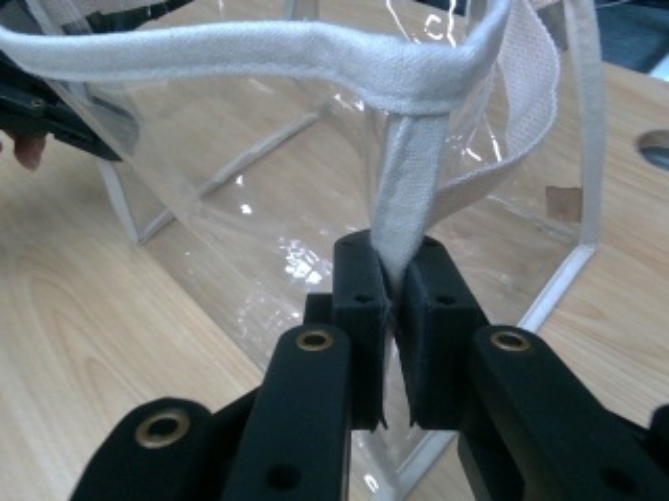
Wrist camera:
I need to know: is the white strap at (410, 188) nearer the camera than pixel (251, 178) is?
Answer:
Yes.
Depth of pixel (314, 303) from the viewer, in cm? Roughly is fine. Number only.
Answer:
9
I want to know how far pixel (170, 385) is from the camera. I need it in cm. Roughly is fine. Number only.
Answer:
26
In this photo, does pixel (653, 474) lie less than 2 centimetres from the point the shot was taken from?
Answer:
No.
Camera distance of pixel (139, 226), in cm? Roughly is fine. Number only.
Answer:
33
Which object lies further away from the lens, pixel (166, 335) or pixel (63, 230)?
Answer:
pixel (63, 230)
distance from pixel (251, 178) to the white strap at (410, 188), in cm? Roughly is fine. Number only.
Answer:
29
